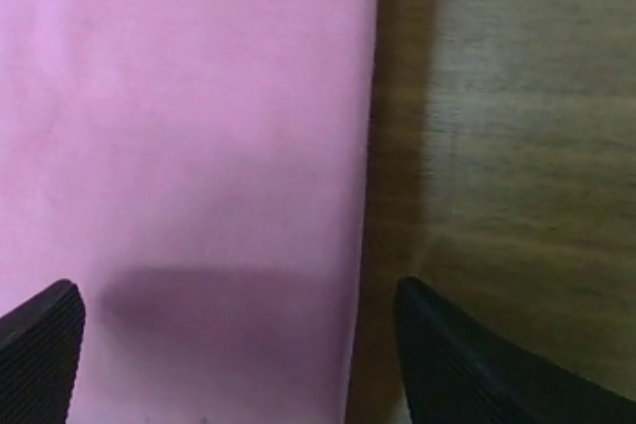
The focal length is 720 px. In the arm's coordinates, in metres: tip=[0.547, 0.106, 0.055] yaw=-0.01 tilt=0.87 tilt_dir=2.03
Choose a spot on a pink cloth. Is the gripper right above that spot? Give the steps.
Pink cloth: at (37, 15)
Where the gripper would land: (243, 293)
Offset right in the image ≈ -0.055 m
Offset up in the image ≈ 0.061 m
Image right, in the arm's axes = (cos(yaw), sin(yaw)) = (cos(-0.01), sin(-0.01)) = (1.000, -0.010)
Image up, in the arm's axes = (-sin(yaw), cos(yaw)) = (0.010, 1.000)
Move = offset right × image right + offset up × image up = -0.055 × (1.000, -0.010) + 0.061 × (0.010, 1.000) = (-0.054, 0.062) m
Target = tip + move = (0.547, 0.106) + (-0.054, 0.062) = (0.493, 0.168) m
Distance to move = √((-0.054)² + 0.062²) = 0.082 m
Lined up (within 0.02 m)? 0.082 ≥ 0.02, so no
